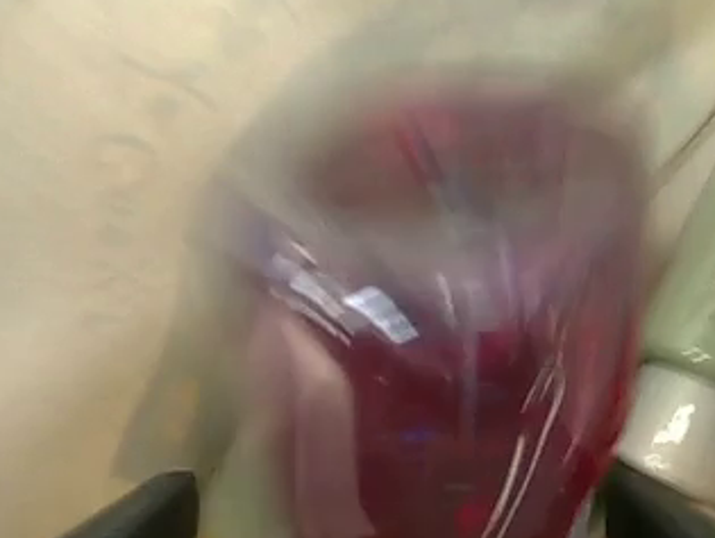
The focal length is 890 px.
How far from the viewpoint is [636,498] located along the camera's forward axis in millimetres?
128

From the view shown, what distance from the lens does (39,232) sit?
0.20 meters

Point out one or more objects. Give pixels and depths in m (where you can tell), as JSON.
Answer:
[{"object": "dark red bottle", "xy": [443, 482]}, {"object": "white cap", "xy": [697, 432], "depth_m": 0.284}]

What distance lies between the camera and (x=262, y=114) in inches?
8.77

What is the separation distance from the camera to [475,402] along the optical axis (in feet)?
0.51

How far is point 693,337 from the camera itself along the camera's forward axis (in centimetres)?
28.8

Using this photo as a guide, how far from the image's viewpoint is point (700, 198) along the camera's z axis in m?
0.32

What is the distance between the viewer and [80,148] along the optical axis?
20.5cm

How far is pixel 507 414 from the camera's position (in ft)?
0.51
